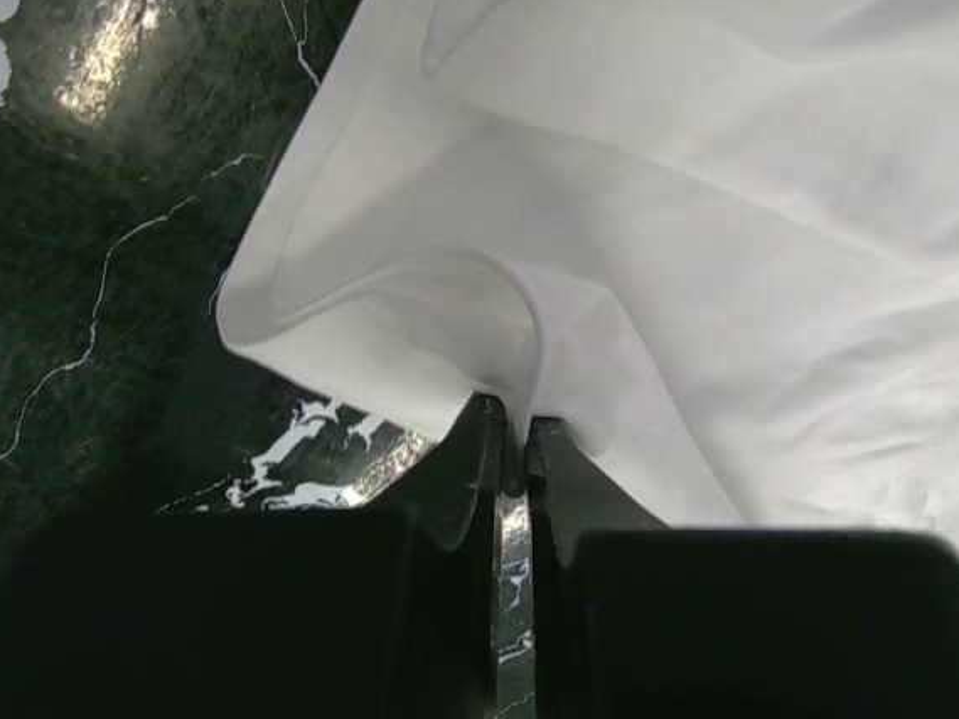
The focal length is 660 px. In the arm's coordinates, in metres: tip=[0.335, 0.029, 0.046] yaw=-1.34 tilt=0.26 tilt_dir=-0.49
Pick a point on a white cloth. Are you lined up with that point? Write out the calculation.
White cloth: at (698, 184)
Where the gripper would land: (498, 316)
Error right in the picture ≈ 0.049 m
Error up in the picture ≈ 0.037 m
Picture right, in the arm's axes = (cos(yaw), sin(yaw)) = (cos(-1.34), sin(-1.34)) = (0.229, -0.973)
Picture up, in the arm's axes = (-sin(yaw), cos(yaw)) = (0.973, 0.229)
Move = error right × picture right + error up × picture up = 0.049 × (0.229, -0.973) + 0.037 × (0.973, 0.229) = (0.047, -0.039) m
Target = tip + move = (0.335, 0.029) + (0.047, -0.039) = (0.382, -0.010) m
Distance to move = √(0.047² + (-0.039)²) = 0.061 m
Lined up (within 0.02 m)? 0.061 ≥ 0.02, so no
